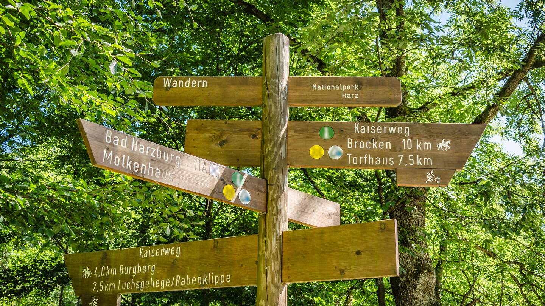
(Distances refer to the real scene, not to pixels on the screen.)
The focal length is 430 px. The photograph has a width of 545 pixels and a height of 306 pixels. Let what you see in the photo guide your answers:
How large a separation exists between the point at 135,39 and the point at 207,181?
4.81 m

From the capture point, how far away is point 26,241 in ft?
14.1

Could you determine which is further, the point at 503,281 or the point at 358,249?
the point at 503,281

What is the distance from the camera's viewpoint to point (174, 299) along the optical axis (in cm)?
795

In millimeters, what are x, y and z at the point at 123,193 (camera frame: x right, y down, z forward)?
(-1694, 468, 4934)

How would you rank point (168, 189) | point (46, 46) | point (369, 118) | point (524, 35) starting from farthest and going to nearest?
point (369, 118) → point (524, 35) → point (46, 46) → point (168, 189)

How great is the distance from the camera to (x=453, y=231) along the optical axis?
7.34 metres

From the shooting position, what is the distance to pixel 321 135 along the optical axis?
2709 millimetres

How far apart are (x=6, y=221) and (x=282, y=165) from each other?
3.81 m

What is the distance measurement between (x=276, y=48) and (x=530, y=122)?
719 cm

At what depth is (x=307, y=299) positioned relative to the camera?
826cm

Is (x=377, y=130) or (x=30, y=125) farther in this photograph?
(x=30, y=125)

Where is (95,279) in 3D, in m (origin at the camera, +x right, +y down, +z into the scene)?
(-1.11, 0.80, 2.72)

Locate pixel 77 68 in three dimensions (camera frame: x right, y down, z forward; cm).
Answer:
(-220, -95, 489)

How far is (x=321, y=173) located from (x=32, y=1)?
5849 millimetres

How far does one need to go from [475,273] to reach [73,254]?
8.12 metres

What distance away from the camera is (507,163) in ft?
27.9

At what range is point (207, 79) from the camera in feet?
9.55

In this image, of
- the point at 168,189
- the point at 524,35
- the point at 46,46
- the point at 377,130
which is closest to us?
the point at 377,130

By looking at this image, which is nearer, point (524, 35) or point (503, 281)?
point (524, 35)

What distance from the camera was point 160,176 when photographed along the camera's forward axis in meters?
2.14

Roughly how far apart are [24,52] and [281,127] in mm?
2375

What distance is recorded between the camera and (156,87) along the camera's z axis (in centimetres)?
295
